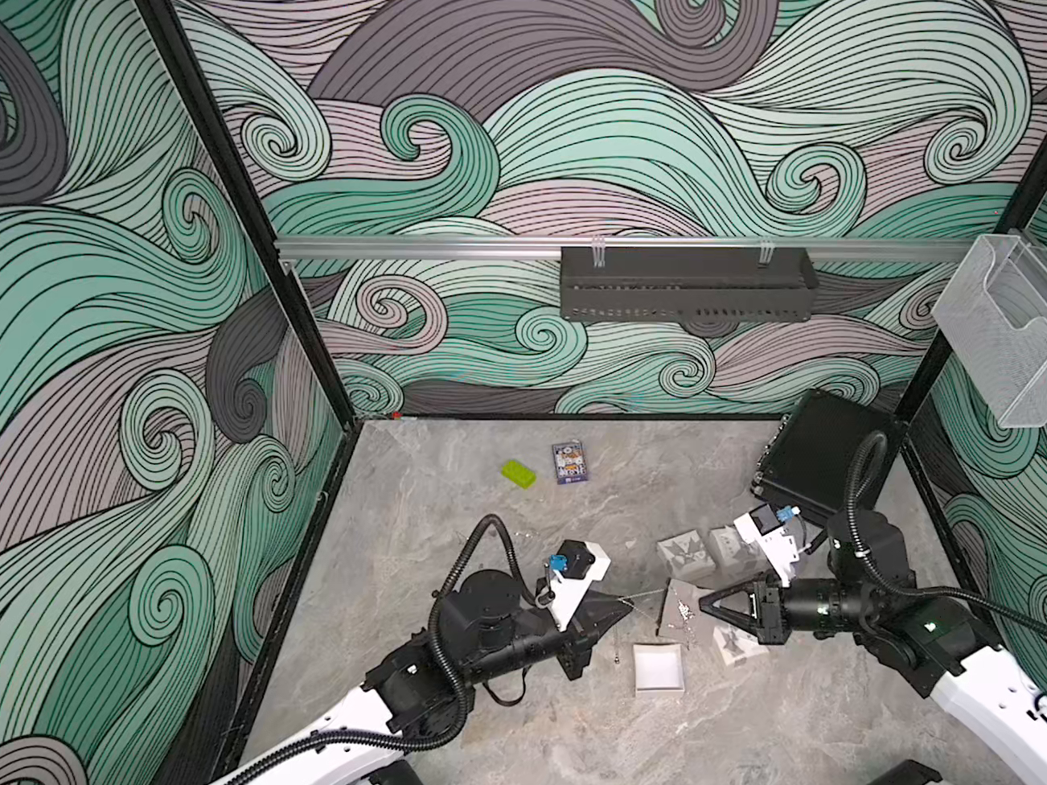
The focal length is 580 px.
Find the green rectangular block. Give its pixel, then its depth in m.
(514, 470), 1.122 m
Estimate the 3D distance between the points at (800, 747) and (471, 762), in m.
0.46
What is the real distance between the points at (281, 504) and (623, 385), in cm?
68.4
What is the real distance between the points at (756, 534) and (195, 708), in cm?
79.8
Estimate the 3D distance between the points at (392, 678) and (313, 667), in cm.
45.5
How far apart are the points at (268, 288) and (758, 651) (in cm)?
100.4
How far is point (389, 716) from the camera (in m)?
0.51
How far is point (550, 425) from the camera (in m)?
1.23
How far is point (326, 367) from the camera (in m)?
1.15
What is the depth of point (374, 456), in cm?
117.7
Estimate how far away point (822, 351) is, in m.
1.16
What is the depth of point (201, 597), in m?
0.83
